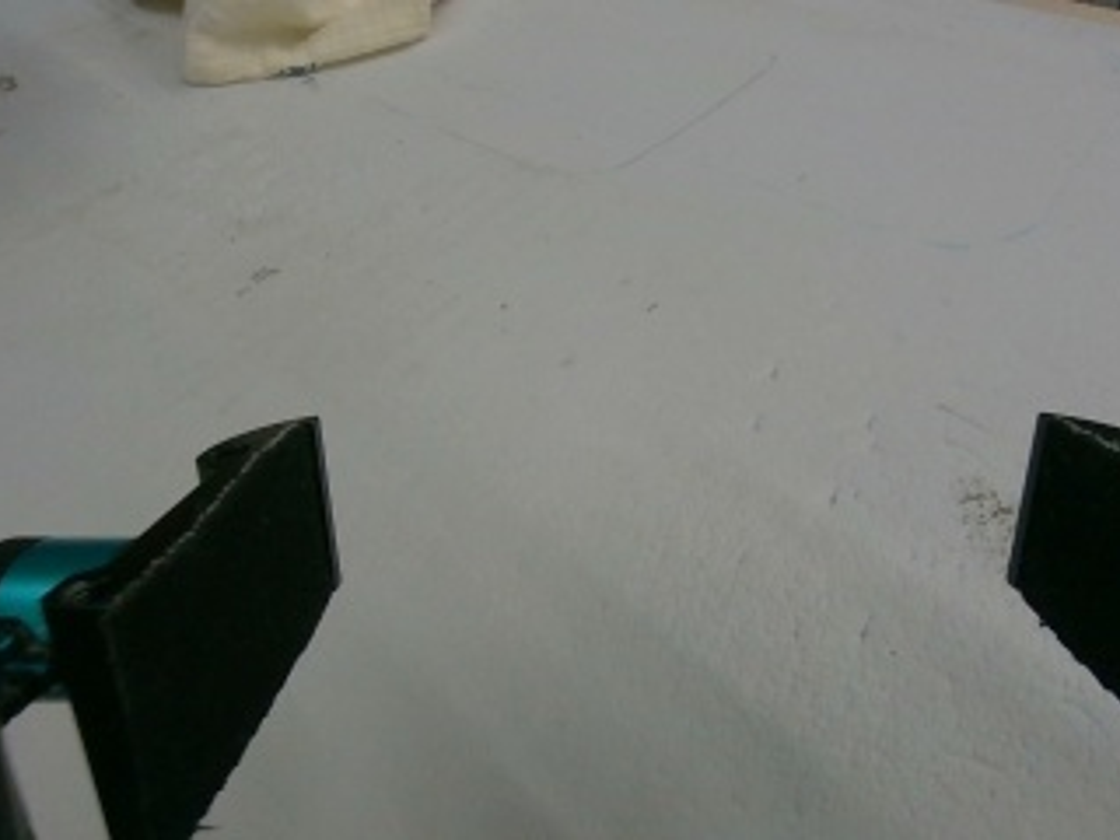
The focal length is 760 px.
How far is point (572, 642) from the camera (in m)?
0.157
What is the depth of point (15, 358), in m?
0.224
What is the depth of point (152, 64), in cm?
36.2
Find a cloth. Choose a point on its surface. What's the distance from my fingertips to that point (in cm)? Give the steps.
Where the fingertips would meet: at (650, 477), depth ~ 11.2 cm
Cloth: at (253, 40), depth ~ 33.9 cm
Forward = object depth - fingertip depth = 33.9 - 11.2 = 22.7 cm
Right of the fingertips ~ -16.0 cm
Down from the fingertips ~ -18.0 cm
Distance = sqrt(forward**2 + right**2 + down**2) = sqrt(22.7**2 + (-16.0)**2 + (-18.0)**2) = 33.1 cm
